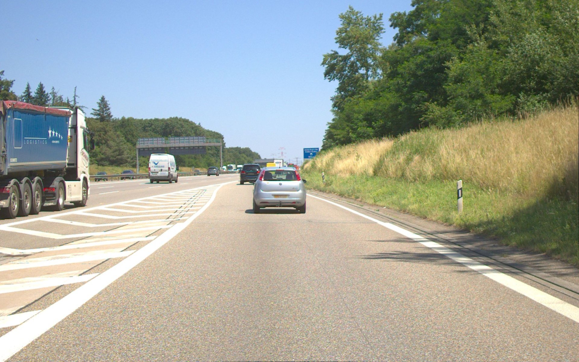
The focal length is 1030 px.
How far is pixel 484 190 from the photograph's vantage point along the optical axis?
99.0 ft

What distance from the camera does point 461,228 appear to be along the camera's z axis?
79.5 ft

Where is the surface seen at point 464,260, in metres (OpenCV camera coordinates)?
(2.89, 1.35, 16.84)

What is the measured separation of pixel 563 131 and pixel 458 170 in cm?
735

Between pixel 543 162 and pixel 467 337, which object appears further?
pixel 543 162

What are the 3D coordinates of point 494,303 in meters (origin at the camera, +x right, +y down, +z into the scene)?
(2.34, 1.41, 11.68)

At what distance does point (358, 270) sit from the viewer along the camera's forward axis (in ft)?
49.7

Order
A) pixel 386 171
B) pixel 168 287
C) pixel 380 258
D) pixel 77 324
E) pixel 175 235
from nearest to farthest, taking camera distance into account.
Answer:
pixel 77 324 → pixel 168 287 → pixel 380 258 → pixel 175 235 → pixel 386 171

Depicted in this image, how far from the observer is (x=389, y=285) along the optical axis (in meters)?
13.4

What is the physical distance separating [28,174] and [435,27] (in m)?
48.5

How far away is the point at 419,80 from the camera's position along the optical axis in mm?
75230

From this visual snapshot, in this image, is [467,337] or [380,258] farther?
[380,258]

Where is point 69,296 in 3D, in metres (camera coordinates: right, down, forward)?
(-2.57, 1.39, 12.20)

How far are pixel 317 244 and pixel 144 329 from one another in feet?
34.5

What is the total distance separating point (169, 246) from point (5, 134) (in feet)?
33.0

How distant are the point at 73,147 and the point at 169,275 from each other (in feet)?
77.3

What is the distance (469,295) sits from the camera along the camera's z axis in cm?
1231

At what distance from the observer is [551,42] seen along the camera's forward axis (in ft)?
182

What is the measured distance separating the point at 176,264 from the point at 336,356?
26.6 feet

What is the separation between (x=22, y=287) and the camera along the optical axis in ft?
42.8

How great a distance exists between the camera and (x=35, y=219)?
2873 centimetres

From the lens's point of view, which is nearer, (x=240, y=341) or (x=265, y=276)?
(x=240, y=341)

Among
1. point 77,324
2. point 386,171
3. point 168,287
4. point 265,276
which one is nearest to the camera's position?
point 77,324
